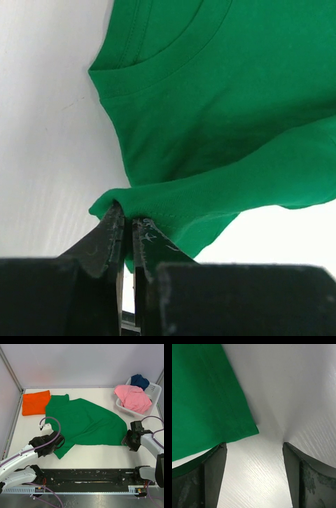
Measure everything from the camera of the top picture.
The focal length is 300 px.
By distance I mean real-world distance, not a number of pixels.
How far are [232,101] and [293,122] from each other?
5.0 cm

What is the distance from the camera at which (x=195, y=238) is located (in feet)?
0.75

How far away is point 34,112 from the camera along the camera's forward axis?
0.730 feet

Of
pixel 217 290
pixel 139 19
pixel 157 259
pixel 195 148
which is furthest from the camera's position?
pixel 195 148

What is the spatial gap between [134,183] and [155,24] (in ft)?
0.38

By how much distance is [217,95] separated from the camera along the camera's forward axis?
227 millimetres

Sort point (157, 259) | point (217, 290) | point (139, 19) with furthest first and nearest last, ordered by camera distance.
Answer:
point (139, 19)
point (157, 259)
point (217, 290)

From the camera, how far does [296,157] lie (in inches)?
8.32

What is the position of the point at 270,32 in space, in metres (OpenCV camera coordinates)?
(0.071, -0.095, 0.221)

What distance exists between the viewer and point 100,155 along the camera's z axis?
0.23 metres

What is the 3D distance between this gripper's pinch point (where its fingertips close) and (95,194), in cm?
9.7

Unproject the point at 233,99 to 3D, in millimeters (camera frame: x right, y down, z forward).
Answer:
(47, -51, 229)

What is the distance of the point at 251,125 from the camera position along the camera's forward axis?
235 millimetres

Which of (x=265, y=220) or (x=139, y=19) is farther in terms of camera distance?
(x=265, y=220)

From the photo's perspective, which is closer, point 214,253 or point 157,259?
point 157,259

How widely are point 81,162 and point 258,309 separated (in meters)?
0.22

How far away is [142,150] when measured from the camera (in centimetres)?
22.8

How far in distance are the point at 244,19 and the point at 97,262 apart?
204 millimetres

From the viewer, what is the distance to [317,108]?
0.24 m

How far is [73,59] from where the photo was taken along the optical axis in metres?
0.22

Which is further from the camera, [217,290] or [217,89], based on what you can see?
[217,89]

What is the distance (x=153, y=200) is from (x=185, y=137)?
10.0 cm

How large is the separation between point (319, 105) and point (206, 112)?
0.278ft

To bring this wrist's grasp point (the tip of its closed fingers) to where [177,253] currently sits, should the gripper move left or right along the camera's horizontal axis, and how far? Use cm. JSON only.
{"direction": "right", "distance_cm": 2.2}

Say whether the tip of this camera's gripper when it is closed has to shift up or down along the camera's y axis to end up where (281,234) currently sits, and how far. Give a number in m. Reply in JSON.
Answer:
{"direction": "down", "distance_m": 0.035}

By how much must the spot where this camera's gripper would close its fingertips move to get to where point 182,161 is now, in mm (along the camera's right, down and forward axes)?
(30, -25, 87)

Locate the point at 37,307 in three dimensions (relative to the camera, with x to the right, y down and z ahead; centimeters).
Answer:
(-1.3, 1.4, 2.9)
